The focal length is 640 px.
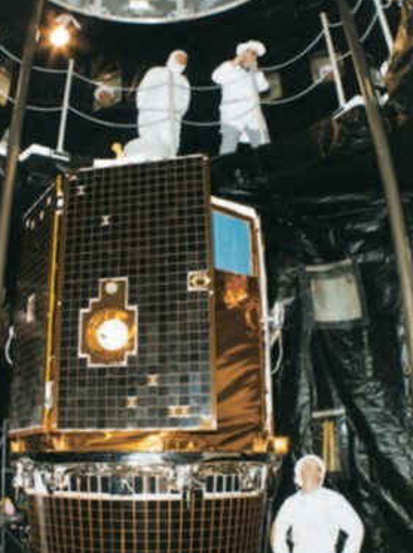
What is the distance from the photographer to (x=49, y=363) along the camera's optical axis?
10.1ft

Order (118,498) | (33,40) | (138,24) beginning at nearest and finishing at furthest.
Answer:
(118,498)
(33,40)
(138,24)

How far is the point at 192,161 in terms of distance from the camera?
3.33m

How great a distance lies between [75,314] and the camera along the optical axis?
10.2ft

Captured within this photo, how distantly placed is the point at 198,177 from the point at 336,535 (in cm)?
278

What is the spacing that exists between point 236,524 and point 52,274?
59.8 inches

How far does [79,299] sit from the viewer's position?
3113 millimetres

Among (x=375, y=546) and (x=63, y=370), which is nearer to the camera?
(x=63, y=370)

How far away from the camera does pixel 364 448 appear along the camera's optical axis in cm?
518

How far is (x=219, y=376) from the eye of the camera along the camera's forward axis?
116 inches

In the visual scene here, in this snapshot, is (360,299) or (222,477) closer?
(222,477)

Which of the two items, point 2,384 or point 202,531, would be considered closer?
point 202,531

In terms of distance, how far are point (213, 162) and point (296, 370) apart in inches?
75.0

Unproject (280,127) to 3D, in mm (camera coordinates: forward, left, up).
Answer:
(5369, -605, 1231)

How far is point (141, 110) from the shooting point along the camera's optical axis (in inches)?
209

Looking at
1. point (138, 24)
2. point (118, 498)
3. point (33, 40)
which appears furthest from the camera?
point (138, 24)

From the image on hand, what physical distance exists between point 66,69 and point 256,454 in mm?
3735

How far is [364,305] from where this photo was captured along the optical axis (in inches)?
214

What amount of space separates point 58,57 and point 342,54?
2280 mm

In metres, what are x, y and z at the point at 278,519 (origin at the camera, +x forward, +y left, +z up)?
(4.57, -0.52, -1.77)

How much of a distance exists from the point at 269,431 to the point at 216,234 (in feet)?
3.33

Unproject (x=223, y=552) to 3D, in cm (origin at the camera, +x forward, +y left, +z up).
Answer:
(286, -8, -126)

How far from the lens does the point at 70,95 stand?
5476 mm
